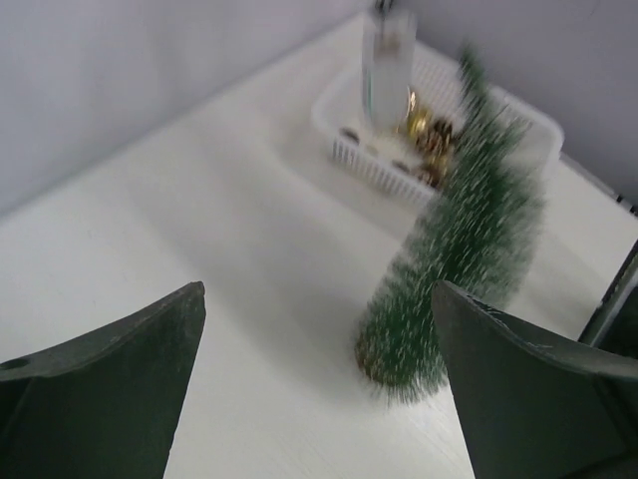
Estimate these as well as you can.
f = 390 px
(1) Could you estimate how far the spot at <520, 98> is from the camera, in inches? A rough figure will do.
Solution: 32 inches
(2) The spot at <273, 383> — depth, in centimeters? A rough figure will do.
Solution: 50 centimeters
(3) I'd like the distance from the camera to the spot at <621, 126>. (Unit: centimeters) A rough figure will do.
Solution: 71 centimeters
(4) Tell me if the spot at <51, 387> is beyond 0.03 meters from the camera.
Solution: yes
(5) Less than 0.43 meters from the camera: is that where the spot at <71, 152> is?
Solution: no
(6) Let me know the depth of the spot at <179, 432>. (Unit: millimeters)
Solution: 458 millimeters
